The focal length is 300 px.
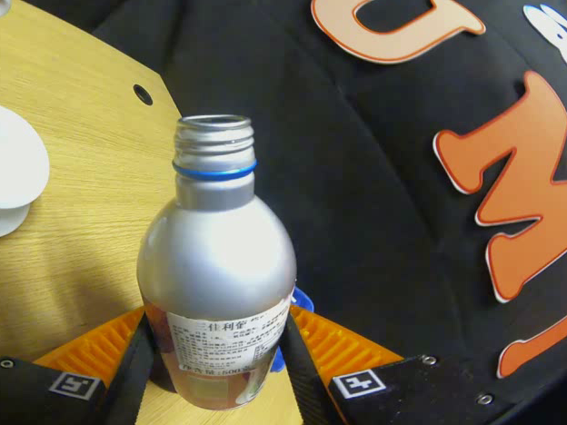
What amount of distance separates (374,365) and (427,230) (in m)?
0.409

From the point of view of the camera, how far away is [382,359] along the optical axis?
9.6 centimetres

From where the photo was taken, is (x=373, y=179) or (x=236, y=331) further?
(x=373, y=179)

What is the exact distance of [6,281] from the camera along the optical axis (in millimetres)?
140

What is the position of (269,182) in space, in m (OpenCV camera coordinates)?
(-0.025, -0.063, 0.538)

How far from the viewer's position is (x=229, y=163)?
0.273 feet

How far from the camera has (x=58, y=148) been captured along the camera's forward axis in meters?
0.251

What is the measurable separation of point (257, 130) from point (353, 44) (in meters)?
0.270

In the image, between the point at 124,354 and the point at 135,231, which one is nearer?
the point at 124,354

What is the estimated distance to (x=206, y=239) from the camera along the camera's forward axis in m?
0.088

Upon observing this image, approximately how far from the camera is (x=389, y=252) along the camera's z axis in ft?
1.550

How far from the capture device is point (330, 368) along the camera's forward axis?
9.3 centimetres

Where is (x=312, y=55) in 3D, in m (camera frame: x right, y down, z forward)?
(0.071, -0.330, 0.482)

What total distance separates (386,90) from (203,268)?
1.603ft

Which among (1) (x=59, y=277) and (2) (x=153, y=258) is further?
(1) (x=59, y=277)

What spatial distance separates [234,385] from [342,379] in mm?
69

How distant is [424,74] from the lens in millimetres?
421
